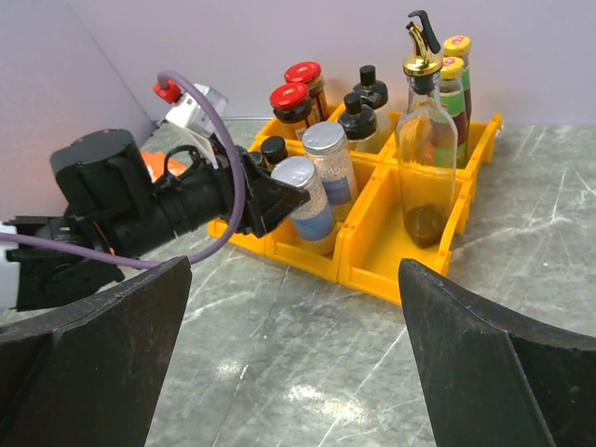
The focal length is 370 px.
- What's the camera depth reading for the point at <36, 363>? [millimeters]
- 67 millimeters
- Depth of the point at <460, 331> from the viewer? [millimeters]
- 90 millimeters
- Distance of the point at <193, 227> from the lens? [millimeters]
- 357 millimeters
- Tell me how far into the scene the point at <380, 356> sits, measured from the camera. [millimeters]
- 436 millimeters
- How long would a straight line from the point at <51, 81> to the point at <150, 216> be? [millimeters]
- 624 millimeters
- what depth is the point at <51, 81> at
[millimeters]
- 739 millimeters
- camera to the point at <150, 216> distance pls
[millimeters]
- 329 millimeters
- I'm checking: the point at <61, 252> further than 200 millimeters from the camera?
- yes
